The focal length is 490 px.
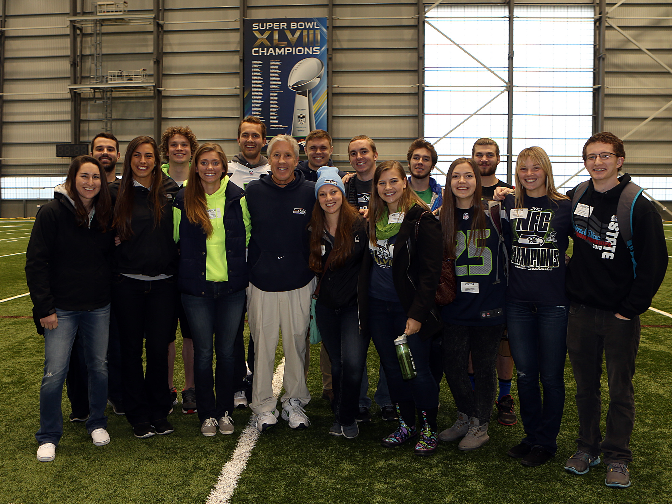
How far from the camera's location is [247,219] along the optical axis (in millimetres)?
3352

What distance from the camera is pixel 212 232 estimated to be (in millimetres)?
3222

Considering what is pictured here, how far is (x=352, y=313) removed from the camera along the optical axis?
3165 mm

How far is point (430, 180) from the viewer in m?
3.88

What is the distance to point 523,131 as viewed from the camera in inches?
800

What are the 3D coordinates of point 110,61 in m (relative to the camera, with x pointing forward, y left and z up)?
(21.07, 9.77, 8.22)

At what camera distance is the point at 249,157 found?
4.19m

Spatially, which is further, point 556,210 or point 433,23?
point 433,23

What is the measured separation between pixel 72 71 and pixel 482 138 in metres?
22.4

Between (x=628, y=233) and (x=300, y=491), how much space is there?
222cm

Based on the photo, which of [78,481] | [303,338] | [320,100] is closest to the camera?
[78,481]

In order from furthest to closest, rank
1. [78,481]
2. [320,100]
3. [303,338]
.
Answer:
[320,100], [303,338], [78,481]

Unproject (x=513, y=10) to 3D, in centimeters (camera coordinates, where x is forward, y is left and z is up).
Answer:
(1976, -716, 972)

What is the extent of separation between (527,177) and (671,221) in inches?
911

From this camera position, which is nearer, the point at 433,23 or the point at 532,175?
the point at 532,175

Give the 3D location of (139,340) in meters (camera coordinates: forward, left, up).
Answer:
(3.24, 1.31, -0.59)

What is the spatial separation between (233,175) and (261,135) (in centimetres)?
47

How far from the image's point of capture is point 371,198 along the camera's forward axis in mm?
3160

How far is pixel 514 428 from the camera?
11.3ft

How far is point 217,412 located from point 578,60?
72.2ft

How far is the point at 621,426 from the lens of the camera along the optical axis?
8.85 ft

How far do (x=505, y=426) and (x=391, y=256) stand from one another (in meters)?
1.55

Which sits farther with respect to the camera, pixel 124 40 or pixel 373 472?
pixel 124 40
